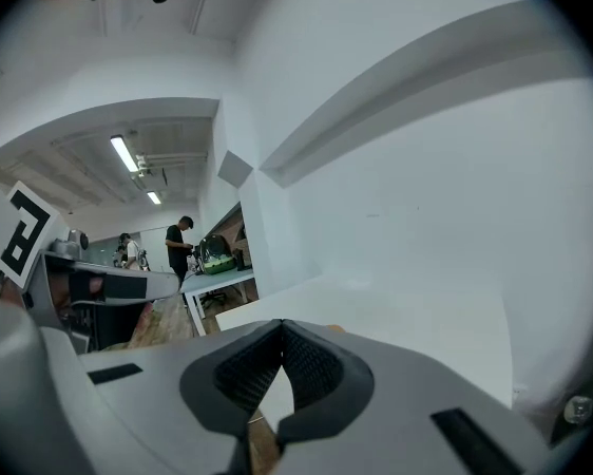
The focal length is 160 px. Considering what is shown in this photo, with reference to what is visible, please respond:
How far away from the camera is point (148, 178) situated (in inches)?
106.19

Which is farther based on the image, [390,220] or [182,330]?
[182,330]

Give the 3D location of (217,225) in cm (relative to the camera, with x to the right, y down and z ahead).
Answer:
(-146.9, -23.1, 277.9)

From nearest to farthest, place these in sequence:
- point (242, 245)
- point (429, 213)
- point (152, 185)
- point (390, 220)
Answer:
point (429, 213) → point (390, 220) → point (242, 245) → point (152, 185)

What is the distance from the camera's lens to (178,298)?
2951 millimetres

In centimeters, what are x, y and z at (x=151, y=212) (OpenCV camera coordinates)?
(-448.7, -79.2, 383.7)

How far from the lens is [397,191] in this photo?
0.506m

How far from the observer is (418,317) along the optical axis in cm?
35.0

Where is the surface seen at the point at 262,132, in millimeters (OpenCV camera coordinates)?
(-199, -631, 843)

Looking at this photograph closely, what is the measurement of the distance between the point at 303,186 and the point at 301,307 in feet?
2.113

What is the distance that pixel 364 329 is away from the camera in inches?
14.64

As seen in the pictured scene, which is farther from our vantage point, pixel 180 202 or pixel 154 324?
pixel 180 202

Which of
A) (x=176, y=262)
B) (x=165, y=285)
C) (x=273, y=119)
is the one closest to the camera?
(x=165, y=285)

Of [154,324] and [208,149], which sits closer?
[154,324]

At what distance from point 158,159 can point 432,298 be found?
3767mm

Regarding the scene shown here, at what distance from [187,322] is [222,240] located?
1.504 metres

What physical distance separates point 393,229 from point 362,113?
1.555 ft

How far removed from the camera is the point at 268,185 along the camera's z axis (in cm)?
99.5

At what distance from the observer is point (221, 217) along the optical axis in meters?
2.292

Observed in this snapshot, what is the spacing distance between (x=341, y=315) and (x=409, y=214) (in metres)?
0.406

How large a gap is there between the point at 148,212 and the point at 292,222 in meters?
5.361

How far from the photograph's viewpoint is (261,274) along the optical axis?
1.167 m

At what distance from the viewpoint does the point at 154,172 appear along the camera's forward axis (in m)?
2.596
